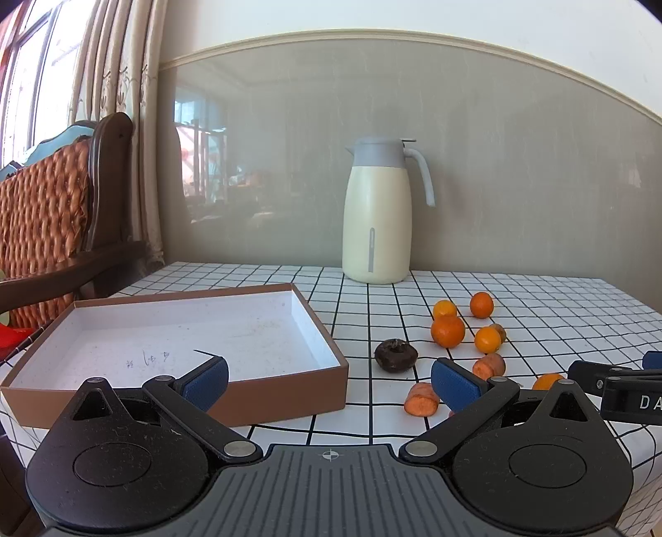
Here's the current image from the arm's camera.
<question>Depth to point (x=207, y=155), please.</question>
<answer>Maybe 0.649 metres.</answer>
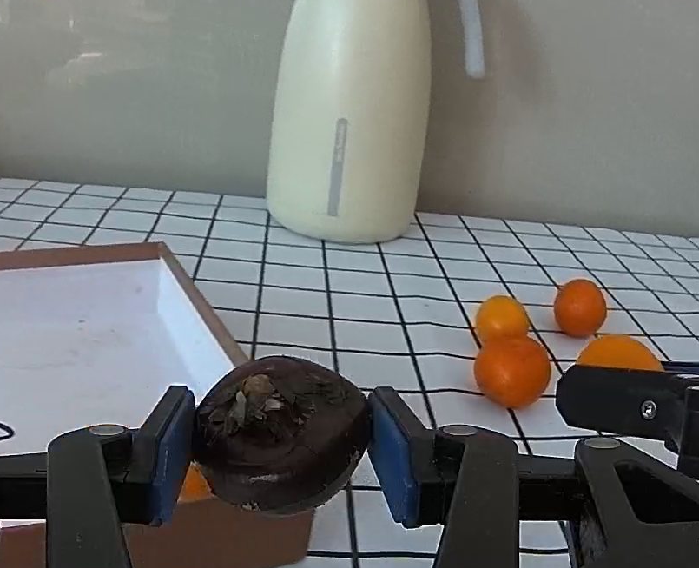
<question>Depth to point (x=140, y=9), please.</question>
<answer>Maybe 0.565 metres.</answer>
